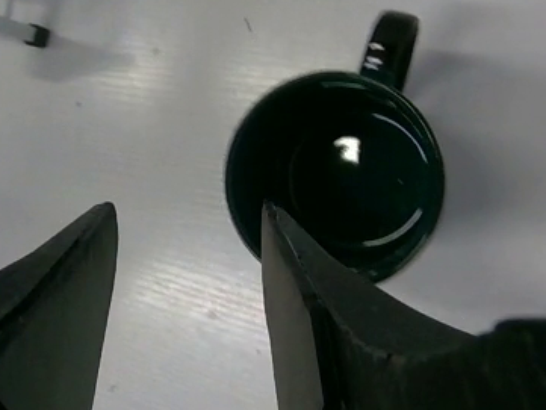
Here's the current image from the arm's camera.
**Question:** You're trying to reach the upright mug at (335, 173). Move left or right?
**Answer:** right

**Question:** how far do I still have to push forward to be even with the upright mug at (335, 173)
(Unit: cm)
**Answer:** 11.2

